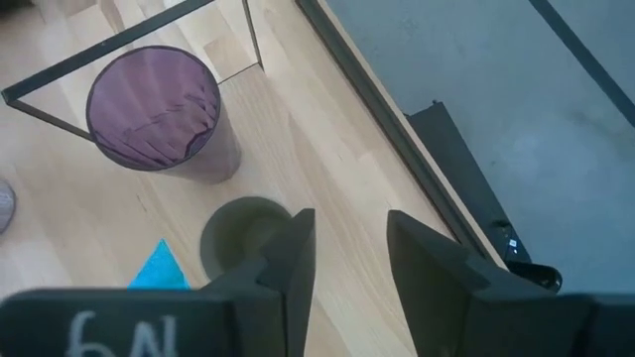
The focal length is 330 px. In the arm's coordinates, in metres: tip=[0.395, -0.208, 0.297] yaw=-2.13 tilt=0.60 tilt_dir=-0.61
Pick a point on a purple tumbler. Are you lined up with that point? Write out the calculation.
Purple tumbler: at (157, 109)
Going straight down, the gripper lands at: (317, 248)
Gap right in the picture ≈ -0.141 m
Gap up in the picture ≈ 0.112 m
Picture right, in the arm's axes = (cos(yaw), sin(yaw)) = (cos(-2.13), sin(-2.13)) = (-0.531, -0.848)
Picture up, in the arm's axes = (-sin(yaw), cos(yaw)) = (0.848, -0.531)
Move = gap right * picture right + gap up * picture up = -0.141 * (-0.531, -0.848) + 0.112 * (0.848, -0.531) = (0.170, 0.060) m
New position = tip + move = (0.395, -0.208) + (0.170, 0.060) = (0.565, -0.148) m
Length of the move = sqrt(0.170^2 + 0.060^2) = 0.180 m
Lined up (within 0.02 m)? 0.180 >= 0.02, so no
